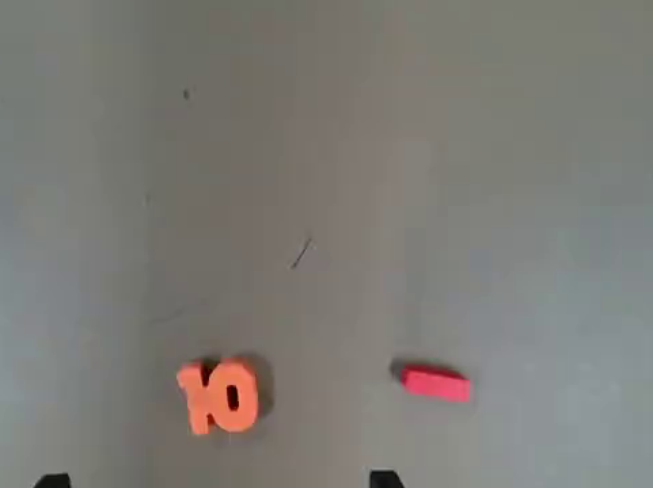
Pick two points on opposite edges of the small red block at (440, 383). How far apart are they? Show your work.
Actual span ~ 3.5 cm
Edge pixels: (401, 376), (471, 389)
Apparent span = sqrt((471 - 401)**2 + (389 - 376)**2) = 71 px
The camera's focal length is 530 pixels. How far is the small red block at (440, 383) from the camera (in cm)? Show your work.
Depth = focal length * actual span / apparent span = 530 * 3.5 / 71 = 26.1 cm
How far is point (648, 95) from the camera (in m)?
0.244
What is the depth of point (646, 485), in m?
0.270
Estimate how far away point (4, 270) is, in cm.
28.6
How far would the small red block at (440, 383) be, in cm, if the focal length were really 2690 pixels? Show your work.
Depth = focal length * actual span / apparent span = 2690 * 3.5 / 71 = 132.6 cm
